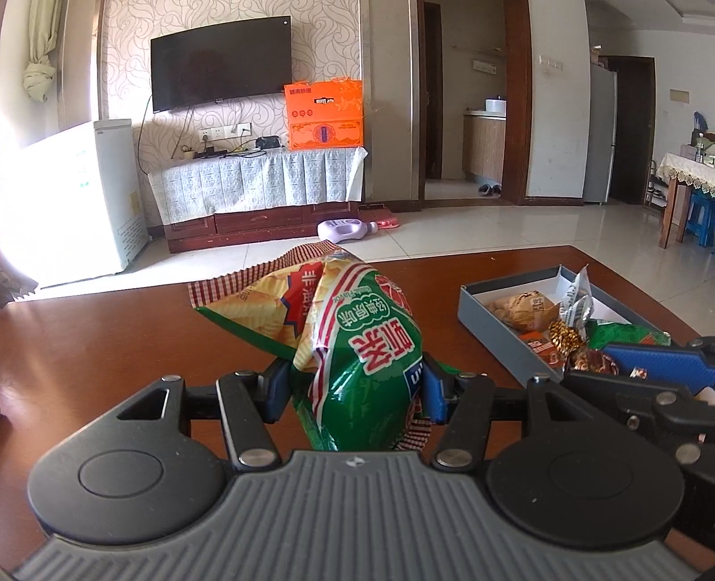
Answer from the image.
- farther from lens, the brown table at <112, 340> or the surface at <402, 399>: brown table at <112, 340>
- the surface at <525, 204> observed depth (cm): 266.1
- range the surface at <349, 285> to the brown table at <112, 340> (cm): 38.2
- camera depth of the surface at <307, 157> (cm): 172.7
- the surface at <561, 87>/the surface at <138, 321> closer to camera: surface at <138, 321>
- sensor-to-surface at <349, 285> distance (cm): 12.4
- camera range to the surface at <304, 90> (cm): 155.6
